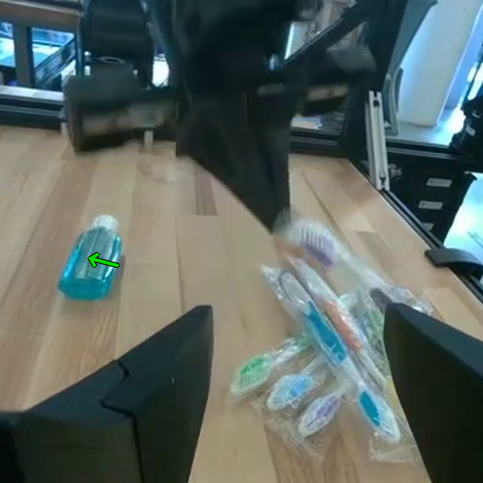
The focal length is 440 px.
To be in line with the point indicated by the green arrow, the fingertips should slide 141 mm left.
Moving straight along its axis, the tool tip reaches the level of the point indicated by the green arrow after 205 mm.
